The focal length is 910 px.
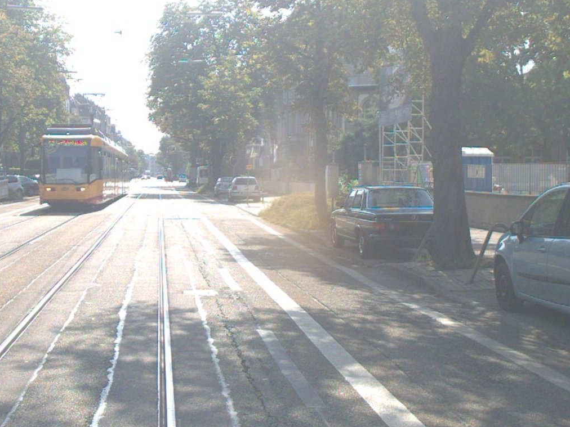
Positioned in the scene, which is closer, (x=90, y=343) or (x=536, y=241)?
(x=90, y=343)

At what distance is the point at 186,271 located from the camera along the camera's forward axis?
13972 millimetres

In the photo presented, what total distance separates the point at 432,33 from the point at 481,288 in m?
4.47

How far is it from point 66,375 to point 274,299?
4814 millimetres

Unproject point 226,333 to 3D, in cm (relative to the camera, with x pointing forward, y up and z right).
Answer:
(865, -109, -56)

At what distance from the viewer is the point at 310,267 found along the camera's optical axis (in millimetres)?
15425

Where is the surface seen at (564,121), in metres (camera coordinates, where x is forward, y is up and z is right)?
(48.70, 4.58, 14.41)

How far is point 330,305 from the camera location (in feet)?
35.9

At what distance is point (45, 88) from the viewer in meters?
64.9

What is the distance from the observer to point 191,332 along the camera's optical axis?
8677 mm

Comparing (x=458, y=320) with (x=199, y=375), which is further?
(x=458, y=320)

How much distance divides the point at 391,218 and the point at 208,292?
7.00 metres

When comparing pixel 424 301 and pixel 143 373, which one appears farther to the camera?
pixel 424 301

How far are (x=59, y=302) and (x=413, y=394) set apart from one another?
5.19 m

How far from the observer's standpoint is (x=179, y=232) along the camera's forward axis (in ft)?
75.9

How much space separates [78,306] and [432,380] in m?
4.55

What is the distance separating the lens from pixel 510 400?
667 centimetres

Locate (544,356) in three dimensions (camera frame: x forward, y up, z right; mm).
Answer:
(8574, -1231, 2336)

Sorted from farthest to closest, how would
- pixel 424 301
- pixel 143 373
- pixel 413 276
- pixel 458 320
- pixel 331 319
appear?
pixel 413 276 → pixel 424 301 → pixel 458 320 → pixel 331 319 → pixel 143 373

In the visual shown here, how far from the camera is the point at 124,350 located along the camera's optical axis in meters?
7.74

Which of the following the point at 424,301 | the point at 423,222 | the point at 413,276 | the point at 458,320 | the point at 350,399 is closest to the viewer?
the point at 350,399

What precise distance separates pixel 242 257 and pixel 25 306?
7.18 meters

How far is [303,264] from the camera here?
15948 millimetres
